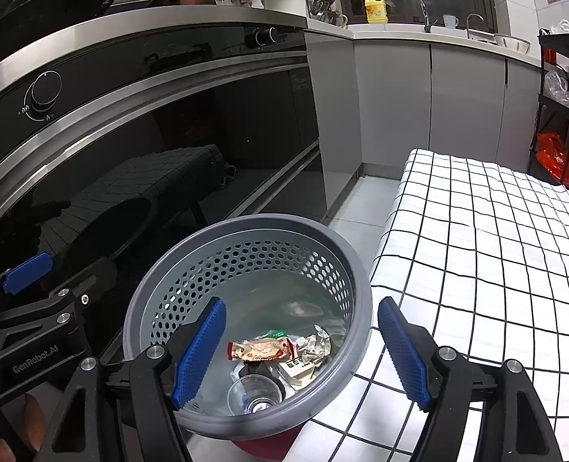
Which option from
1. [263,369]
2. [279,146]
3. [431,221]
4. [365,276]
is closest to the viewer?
[365,276]

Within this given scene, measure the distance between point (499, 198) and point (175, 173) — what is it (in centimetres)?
54.0

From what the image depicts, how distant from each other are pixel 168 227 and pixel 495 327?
453 millimetres

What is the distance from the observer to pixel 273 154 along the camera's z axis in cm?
58.2

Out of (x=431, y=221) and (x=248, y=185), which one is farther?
(x=248, y=185)

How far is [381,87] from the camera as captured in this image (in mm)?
969

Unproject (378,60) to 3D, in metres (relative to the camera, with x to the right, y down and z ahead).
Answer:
(0.407, -0.778, 0.885)

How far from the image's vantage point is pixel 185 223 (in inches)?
16.05

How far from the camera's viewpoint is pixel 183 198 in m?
0.395

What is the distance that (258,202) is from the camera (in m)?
0.572

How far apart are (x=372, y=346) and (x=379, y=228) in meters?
0.847

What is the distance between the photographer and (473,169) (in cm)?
38.8

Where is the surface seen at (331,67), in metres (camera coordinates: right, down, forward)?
(0.160, -0.594, 0.761)

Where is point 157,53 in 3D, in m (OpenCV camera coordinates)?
(-0.193, -0.264, 0.269)

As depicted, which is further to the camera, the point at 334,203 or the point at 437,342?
the point at 334,203

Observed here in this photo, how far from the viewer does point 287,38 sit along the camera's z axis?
51.2 centimetres

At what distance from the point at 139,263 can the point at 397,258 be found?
36.0 cm

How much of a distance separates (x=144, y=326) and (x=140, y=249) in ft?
0.452

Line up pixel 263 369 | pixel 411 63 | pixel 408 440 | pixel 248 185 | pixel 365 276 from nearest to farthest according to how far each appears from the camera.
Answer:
pixel 408 440 < pixel 365 276 < pixel 263 369 < pixel 248 185 < pixel 411 63

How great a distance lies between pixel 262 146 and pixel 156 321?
0.418 meters

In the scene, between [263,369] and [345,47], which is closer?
[263,369]

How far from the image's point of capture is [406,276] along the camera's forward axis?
0.235 m

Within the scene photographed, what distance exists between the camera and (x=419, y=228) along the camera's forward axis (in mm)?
289
